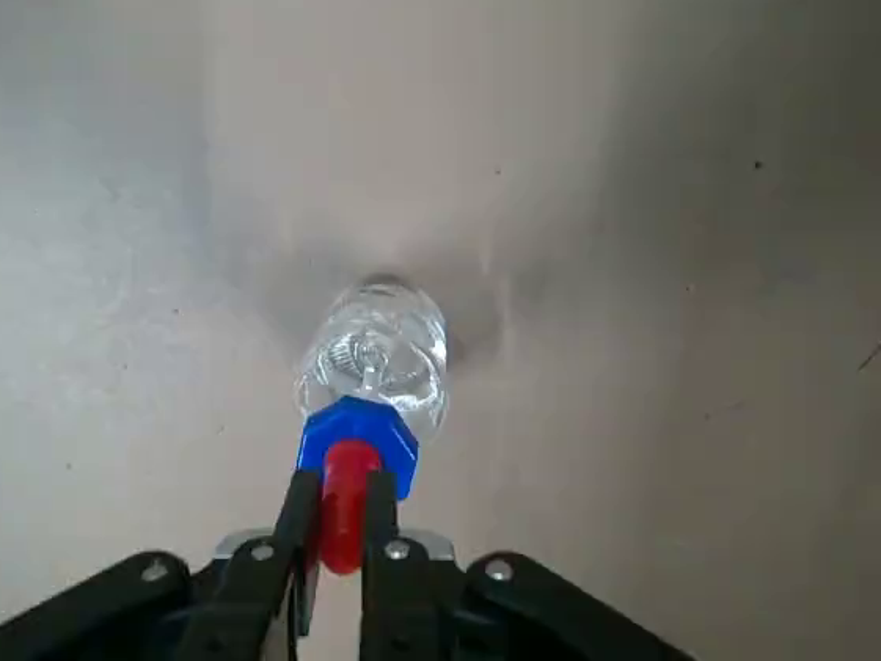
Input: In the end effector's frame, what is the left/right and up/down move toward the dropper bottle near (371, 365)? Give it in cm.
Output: You'd move 0.5 centimetres right and 2.1 centimetres up.
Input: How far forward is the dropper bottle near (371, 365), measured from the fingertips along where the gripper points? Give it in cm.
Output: About 5.8 centimetres, forward only.
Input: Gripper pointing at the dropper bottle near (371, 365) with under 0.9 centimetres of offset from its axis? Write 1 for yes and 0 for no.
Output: 0
